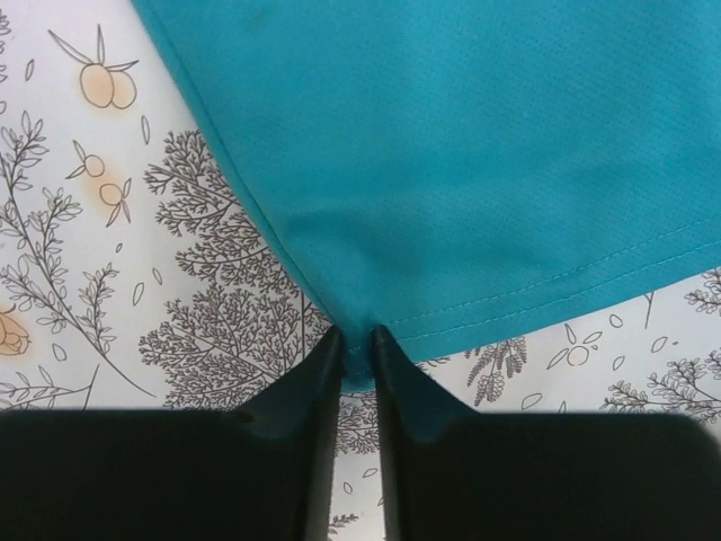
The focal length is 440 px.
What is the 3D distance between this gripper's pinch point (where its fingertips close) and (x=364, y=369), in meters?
0.015

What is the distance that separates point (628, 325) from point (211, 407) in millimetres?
153

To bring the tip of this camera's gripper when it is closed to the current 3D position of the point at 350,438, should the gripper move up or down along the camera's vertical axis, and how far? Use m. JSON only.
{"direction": "down", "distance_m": 0.044}

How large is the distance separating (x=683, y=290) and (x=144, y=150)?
0.179 meters

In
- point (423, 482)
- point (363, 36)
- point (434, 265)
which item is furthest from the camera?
point (434, 265)

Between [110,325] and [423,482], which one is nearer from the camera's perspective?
[423,482]

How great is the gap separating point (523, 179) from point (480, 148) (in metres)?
0.017

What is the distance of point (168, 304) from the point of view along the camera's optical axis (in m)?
0.147

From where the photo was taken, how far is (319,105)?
0.123 m

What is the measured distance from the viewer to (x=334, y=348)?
0.117 meters

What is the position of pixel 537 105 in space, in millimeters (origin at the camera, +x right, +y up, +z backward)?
(50, 48, -124)

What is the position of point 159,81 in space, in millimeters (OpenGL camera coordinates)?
(-55, 53, -120)

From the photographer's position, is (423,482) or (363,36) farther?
(363,36)

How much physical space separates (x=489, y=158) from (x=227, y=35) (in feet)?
0.262

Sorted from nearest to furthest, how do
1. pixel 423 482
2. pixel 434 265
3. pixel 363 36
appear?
1. pixel 423 482
2. pixel 363 36
3. pixel 434 265

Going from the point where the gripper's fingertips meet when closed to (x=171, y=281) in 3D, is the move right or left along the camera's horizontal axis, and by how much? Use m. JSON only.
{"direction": "left", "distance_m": 0.060}

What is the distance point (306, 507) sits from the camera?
6.3cm

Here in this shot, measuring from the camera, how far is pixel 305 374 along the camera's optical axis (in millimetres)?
97

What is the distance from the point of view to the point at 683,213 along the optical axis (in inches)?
5.41

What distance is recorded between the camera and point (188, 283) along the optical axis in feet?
0.472

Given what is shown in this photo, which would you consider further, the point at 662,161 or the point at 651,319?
the point at 651,319

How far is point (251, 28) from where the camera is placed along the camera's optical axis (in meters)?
0.115

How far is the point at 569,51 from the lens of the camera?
119 millimetres

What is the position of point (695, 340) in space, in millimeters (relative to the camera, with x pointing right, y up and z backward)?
(120, -24, -157)

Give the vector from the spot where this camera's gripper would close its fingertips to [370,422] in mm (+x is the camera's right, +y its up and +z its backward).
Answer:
(5, -37, -19)

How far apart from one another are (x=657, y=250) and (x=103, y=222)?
17.6cm

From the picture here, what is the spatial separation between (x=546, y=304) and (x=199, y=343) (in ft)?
0.392
